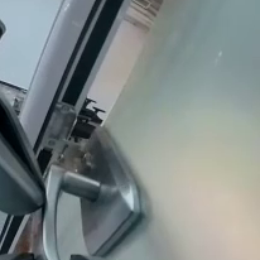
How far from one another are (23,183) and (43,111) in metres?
0.150

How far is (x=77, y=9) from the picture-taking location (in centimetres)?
20.0

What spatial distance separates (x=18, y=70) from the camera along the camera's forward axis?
382.0 cm

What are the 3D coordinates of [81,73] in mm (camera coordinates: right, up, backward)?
(-56, 70, -227)

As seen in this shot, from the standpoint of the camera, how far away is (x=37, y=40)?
380.0 centimetres

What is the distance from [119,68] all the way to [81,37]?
4365 mm

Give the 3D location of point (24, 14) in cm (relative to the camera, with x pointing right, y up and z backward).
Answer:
(-211.2, 272.1, -357.0)

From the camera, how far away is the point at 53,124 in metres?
0.231

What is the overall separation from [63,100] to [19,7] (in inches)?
190.48

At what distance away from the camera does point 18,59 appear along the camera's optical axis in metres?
3.761

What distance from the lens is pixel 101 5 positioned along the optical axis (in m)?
0.205

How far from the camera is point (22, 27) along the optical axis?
11.869 ft

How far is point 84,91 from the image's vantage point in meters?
0.237

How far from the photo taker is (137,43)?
4.351m

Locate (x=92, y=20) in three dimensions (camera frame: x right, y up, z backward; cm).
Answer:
(-3.5, 12.7, -20.9)
